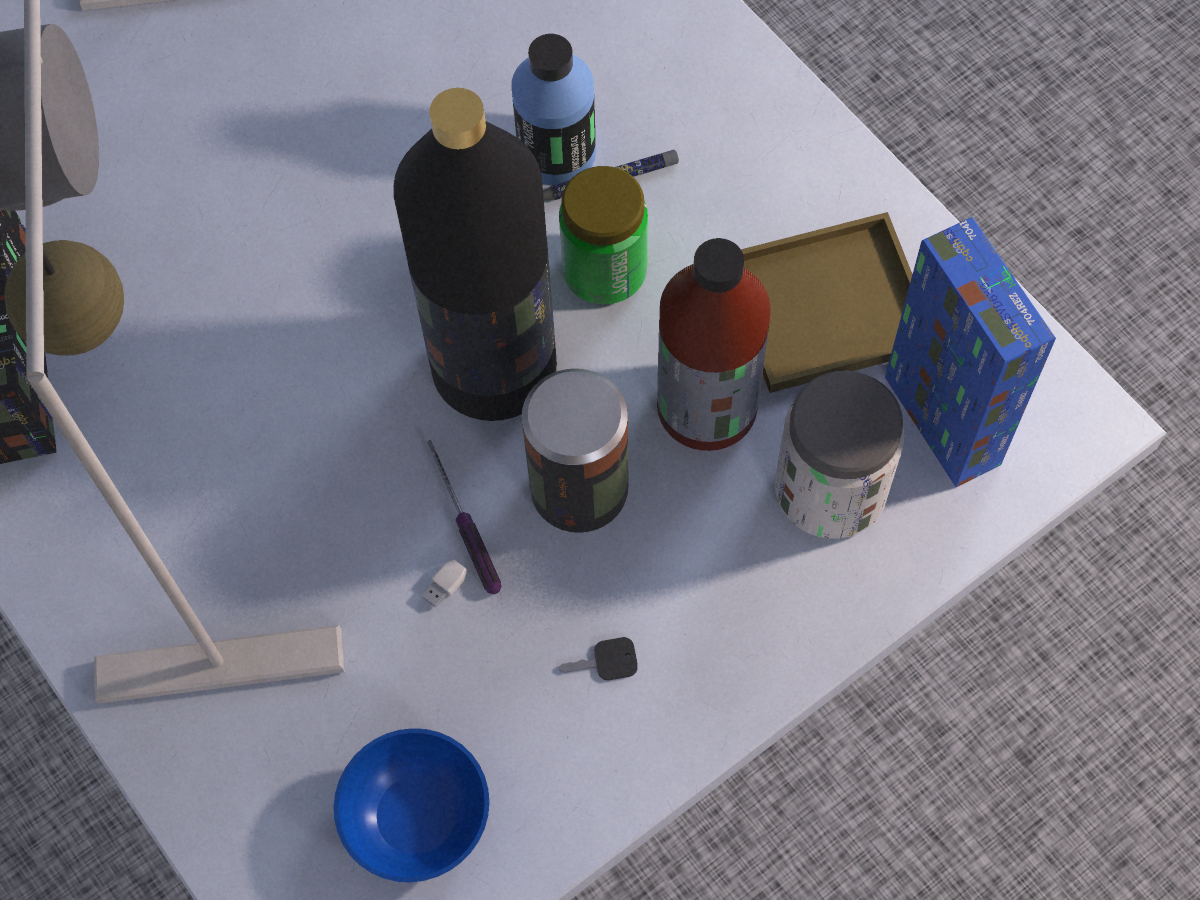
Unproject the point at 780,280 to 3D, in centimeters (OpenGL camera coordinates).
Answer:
(12.8, 12.0, -136.8)

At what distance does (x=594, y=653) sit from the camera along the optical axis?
1258mm

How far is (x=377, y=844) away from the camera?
1204 mm

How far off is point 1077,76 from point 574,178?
4.589ft

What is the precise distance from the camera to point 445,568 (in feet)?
4.188

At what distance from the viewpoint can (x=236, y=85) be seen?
1447mm

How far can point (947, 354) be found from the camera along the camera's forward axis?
121.1 centimetres

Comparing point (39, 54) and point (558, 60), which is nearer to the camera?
point (39, 54)

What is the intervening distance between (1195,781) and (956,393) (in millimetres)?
1072

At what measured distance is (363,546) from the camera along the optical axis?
1.294m

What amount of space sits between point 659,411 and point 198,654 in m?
0.347

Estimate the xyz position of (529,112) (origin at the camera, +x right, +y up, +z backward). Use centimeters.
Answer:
(-4.9, 23.2, -133.0)

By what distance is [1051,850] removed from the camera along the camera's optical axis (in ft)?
6.874

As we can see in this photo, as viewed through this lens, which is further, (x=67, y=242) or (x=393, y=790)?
(x=393, y=790)

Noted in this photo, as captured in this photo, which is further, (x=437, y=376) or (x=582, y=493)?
(x=437, y=376)

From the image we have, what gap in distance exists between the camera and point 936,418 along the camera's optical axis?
127.9 cm

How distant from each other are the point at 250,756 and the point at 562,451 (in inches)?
11.20
